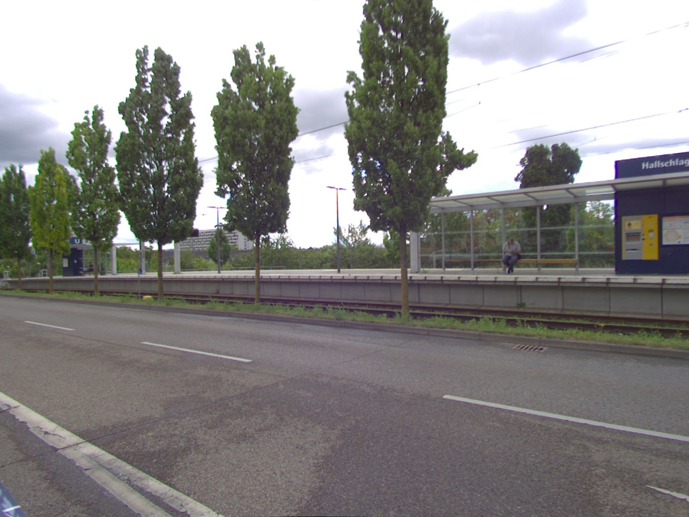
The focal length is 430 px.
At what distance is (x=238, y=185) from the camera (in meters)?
13.2

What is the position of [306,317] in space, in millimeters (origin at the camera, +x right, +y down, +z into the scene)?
(-949, 1407, 10517)

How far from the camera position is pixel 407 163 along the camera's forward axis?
31.8ft

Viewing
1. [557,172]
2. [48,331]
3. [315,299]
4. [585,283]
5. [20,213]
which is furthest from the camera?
[557,172]

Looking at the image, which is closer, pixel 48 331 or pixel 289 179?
pixel 48 331

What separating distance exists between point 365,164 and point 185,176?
369 inches

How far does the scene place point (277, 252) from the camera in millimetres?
41266

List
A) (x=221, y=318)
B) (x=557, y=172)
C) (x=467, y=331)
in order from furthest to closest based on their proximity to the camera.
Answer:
(x=557, y=172) > (x=221, y=318) > (x=467, y=331)

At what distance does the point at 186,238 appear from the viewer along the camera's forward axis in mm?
17038

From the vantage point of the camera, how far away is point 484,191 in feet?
48.4

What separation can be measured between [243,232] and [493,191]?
329 inches

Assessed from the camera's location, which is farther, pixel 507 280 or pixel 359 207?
pixel 507 280

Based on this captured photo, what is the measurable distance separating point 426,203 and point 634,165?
27.2ft

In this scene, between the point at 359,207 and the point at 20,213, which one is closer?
the point at 359,207

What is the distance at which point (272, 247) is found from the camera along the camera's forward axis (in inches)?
1662

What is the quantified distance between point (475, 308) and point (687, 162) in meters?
7.33

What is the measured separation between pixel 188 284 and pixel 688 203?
22.8 m

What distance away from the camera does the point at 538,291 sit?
14062 mm

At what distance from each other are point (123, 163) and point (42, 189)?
10823 mm

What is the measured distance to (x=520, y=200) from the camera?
1633 centimetres

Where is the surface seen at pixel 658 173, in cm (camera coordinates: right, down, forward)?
(845, -224, 1216)

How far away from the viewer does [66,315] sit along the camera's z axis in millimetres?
12544

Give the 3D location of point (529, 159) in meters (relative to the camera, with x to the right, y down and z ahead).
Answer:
(15.58, -8.11, 37.35)
